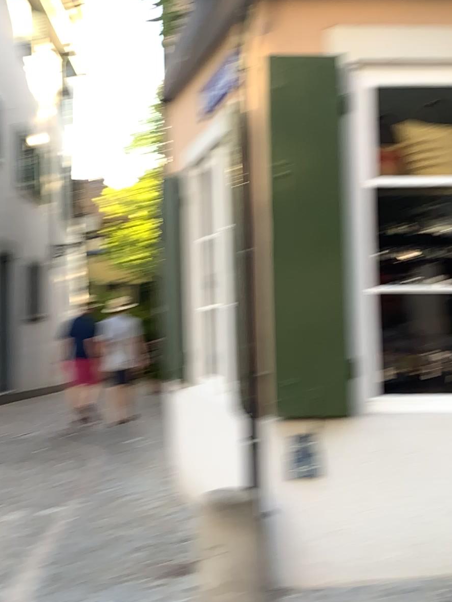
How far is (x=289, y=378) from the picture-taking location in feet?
12.3

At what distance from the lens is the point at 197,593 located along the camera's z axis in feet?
11.6

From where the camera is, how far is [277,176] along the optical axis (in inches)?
147

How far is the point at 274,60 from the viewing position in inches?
149

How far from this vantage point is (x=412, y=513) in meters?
3.82

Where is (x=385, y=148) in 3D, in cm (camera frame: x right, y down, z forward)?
(79, -76, 403)

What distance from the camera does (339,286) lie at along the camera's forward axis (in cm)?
373

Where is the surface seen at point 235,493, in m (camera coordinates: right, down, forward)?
(0.04, 0.83, 3.62)

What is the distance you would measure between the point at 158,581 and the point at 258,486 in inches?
25.7

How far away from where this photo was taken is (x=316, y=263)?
12.3 feet

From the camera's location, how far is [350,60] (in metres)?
3.84

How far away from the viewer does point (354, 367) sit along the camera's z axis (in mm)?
3759

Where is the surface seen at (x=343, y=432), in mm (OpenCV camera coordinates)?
(538, 602, 3815)
